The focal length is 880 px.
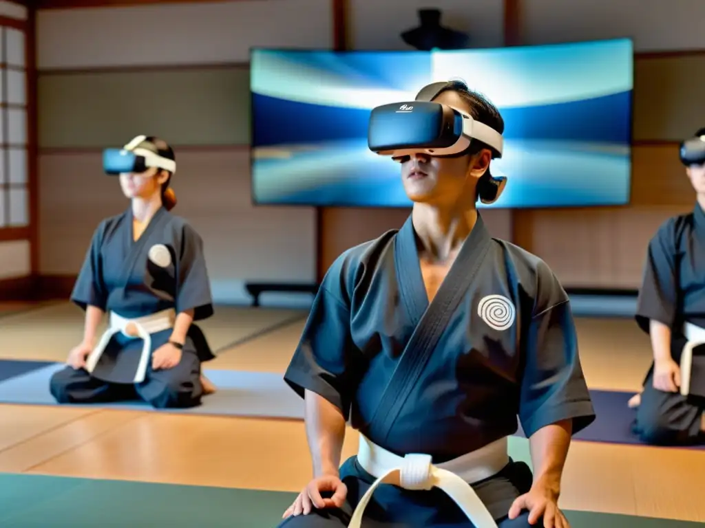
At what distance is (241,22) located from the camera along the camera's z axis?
6.82m

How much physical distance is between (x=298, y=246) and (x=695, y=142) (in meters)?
4.20

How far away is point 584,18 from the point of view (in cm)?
621

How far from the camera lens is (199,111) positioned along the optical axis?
6.90m

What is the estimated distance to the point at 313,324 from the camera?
5.44 feet

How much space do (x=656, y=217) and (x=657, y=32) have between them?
1282 millimetres

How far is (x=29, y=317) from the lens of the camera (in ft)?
19.5

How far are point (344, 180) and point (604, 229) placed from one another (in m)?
1.92

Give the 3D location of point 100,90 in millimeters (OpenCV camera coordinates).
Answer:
(-2052, -1418, 7145)

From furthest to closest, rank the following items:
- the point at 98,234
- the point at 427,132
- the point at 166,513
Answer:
the point at 98,234, the point at 166,513, the point at 427,132

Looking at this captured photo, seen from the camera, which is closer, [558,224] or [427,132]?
[427,132]

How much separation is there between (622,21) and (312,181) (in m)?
2.46

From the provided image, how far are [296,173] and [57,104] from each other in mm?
2275

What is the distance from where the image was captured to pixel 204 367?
4.29 meters

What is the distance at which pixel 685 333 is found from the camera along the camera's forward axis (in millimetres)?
3146

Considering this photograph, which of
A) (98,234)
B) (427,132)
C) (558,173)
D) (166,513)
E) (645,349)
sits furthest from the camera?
(558,173)

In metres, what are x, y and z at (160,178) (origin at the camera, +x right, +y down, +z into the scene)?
(-0.80, -0.36, 3.63)

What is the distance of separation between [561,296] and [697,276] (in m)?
1.70

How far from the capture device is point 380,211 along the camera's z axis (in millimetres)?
6719

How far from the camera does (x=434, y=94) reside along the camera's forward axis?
1601 millimetres

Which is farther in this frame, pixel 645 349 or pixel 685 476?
pixel 645 349

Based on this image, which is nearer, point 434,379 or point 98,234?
point 434,379

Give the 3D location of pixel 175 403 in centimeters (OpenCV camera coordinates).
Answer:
(-69, 55, 343)
